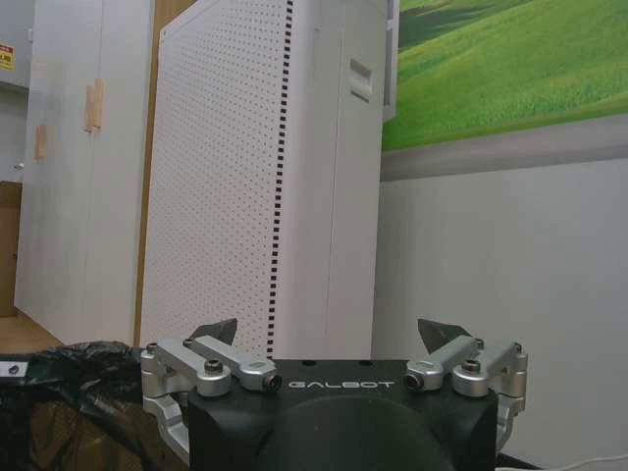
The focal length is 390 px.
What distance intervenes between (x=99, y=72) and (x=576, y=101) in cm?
140.9

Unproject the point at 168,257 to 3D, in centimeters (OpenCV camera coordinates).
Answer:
(-34.0, 4.9, 92.9)

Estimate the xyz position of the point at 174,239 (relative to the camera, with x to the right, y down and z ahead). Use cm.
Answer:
(-32.0, 0.6, 91.4)

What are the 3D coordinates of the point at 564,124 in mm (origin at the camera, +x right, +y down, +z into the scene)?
(527, -233, 785)

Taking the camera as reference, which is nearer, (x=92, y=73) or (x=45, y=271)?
(x=92, y=73)

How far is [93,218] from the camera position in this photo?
1281 mm

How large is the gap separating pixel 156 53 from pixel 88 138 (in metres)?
0.497

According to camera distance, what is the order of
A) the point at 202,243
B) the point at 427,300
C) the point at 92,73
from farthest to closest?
the point at 92,73 > the point at 427,300 > the point at 202,243

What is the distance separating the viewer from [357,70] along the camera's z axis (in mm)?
792

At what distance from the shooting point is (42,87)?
1900mm

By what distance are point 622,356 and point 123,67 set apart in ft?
4.732

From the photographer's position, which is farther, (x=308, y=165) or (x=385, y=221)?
(x=385, y=221)

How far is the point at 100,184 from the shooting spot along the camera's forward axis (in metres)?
1.252

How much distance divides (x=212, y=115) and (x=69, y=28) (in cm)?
127.6

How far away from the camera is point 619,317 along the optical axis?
70.7 cm

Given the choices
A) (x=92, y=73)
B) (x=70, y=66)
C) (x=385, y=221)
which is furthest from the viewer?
(x=70, y=66)

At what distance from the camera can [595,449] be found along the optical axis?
725 mm

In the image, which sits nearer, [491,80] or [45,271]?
[491,80]

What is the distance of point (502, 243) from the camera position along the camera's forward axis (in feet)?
2.812

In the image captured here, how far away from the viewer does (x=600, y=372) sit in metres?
0.724

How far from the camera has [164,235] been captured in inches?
37.32

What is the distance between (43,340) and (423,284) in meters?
1.602

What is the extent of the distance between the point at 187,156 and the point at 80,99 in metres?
0.877
